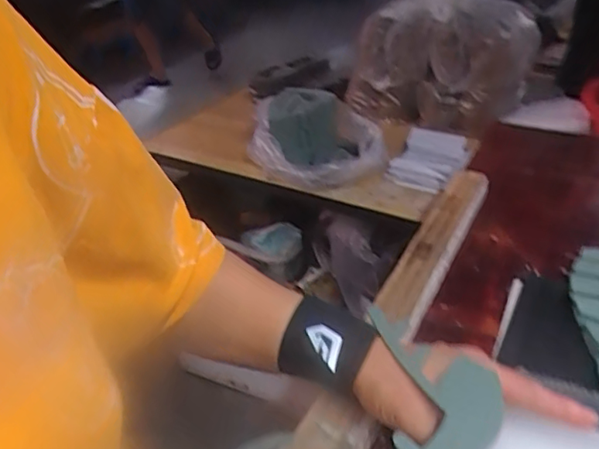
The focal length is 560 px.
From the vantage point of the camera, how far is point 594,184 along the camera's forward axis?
2.289 ft

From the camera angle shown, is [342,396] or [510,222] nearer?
[342,396]

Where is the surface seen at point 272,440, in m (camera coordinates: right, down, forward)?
(-0.014, 0.117, 0.302)

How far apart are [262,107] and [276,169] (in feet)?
0.50

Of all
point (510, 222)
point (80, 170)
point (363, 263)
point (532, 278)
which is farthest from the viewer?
point (363, 263)

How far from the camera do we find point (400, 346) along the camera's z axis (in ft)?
1.14

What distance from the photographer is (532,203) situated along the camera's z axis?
65.2cm

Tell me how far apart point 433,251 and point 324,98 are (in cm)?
70.1

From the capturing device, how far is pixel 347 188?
3.769 feet

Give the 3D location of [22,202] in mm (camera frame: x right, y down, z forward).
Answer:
(-99, -8, 200)

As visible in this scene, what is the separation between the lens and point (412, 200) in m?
1.05

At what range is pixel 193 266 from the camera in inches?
14.24

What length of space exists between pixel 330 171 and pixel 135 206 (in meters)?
0.75

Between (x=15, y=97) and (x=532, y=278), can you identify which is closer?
(x=15, y=97)

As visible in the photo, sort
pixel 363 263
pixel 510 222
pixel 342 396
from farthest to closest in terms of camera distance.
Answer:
pixel 363 263 > pixel 510 222 > pixel 342 396

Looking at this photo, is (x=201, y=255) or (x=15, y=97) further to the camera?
(x=201, y=255)

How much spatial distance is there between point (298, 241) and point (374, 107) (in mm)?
387

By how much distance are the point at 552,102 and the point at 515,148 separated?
610 millimetres

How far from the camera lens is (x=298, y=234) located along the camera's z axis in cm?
144.1

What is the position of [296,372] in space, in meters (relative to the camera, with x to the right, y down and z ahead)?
(-0.002, 0.098, 0.367)

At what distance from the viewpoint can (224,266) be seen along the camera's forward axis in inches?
15.25

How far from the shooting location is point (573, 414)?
32.4 cm

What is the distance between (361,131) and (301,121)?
0.13 m
